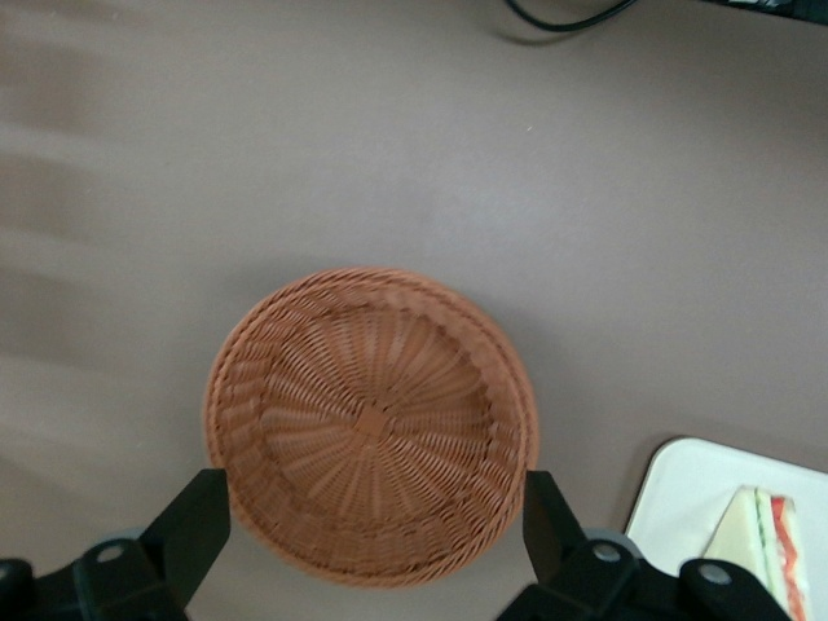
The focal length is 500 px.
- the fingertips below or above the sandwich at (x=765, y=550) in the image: above
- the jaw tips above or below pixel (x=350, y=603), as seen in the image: above
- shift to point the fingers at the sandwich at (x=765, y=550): right by 31.7 centimetres, then down by 19.4 centimetres
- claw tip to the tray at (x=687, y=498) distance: 43.4 centimetres
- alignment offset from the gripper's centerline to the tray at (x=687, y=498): right by 27.3 centimetres, then down by 17.2 centimetres
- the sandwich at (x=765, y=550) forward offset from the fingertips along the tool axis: 24.2 centimetres
